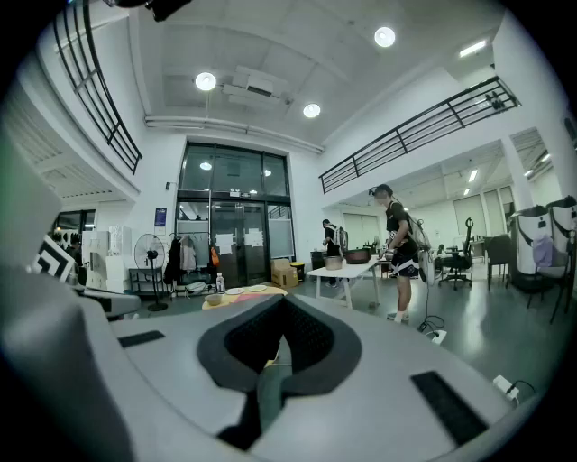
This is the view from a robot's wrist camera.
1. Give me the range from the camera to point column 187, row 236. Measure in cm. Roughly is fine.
282 cm.
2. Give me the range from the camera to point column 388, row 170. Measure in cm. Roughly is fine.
281 cm.
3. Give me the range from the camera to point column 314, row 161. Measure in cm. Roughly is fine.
523 cm.
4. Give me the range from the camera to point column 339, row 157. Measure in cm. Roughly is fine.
431 cm.
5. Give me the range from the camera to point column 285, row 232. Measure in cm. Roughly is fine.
453 cm.
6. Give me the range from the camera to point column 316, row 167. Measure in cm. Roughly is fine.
526 cm.
